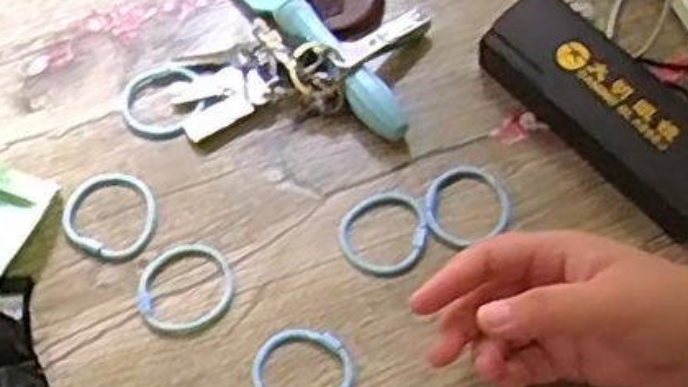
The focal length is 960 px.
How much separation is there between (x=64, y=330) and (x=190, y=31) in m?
0.200

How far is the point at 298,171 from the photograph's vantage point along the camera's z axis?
0.543 meters

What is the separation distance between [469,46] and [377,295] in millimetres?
171

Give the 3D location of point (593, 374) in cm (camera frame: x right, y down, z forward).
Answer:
(12.1, 8.8, 45.4)

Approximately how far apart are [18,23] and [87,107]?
78 millimetres

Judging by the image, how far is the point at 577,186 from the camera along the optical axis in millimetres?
526

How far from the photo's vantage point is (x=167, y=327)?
49.8 cm

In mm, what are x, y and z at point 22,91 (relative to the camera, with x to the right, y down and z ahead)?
(-186, -59, 578)

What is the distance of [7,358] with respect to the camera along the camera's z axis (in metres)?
0.468

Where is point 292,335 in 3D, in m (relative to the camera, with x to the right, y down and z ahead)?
(-0.026, 0.072, 0.486)

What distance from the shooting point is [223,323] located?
49.7 centimetres

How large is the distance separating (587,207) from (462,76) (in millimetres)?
112

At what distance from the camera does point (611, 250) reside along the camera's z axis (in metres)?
0.427

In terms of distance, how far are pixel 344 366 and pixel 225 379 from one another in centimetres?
6.0

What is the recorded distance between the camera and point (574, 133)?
1.727ft

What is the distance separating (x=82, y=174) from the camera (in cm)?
54.5

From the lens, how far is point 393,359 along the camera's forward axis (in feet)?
1.581

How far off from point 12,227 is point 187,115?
4.52 inches
